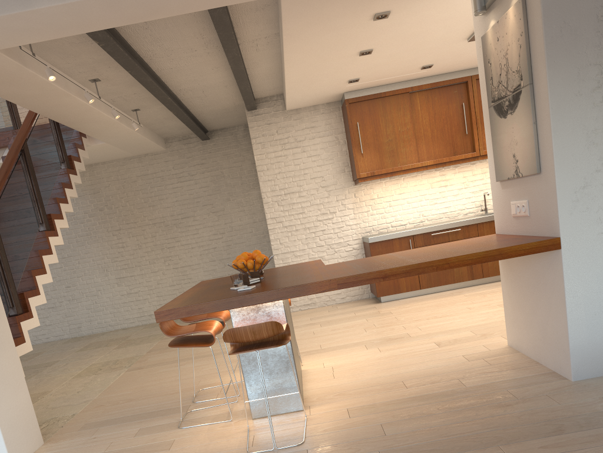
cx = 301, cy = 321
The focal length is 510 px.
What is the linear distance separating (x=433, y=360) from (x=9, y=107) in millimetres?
6731

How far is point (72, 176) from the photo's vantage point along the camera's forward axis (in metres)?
6.46

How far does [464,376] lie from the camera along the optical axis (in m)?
3.71

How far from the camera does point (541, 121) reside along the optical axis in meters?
3.06

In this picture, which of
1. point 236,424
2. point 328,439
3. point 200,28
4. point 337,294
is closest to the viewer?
point 328,439

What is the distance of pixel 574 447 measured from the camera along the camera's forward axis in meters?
2.48

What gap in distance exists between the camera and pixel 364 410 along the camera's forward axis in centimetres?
342

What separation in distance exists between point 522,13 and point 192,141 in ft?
21.6

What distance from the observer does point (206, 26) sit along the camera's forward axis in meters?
4.40

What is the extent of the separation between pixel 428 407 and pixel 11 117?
7010 mm

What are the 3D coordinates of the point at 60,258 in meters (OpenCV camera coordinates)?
(-4.22, -1.13, 9.00)

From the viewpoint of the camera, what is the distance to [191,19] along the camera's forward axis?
419cm

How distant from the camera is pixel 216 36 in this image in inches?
183

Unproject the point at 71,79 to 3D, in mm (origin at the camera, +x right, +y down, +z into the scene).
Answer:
(-2045, -2158, 4566)

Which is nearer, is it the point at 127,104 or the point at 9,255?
the point at 9,255

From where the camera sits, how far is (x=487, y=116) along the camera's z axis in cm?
381

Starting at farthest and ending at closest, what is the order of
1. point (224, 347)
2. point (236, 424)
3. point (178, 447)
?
1. point (224, 347)
2. point (236, 424)
3. point (178, 447)

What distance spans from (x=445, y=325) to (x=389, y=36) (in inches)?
111

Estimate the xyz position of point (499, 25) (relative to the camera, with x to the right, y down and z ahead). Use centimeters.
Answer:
(128, -192, 332)

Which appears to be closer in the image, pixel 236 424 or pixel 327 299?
pixel 236 424

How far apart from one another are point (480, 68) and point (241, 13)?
2003 millimetres

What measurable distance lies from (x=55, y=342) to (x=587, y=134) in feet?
28.6
